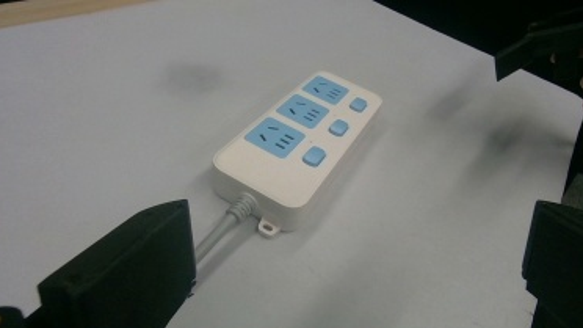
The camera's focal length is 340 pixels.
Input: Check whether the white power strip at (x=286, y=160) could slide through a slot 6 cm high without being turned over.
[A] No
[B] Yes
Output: B
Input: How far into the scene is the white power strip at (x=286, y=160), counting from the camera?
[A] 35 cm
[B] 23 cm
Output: B
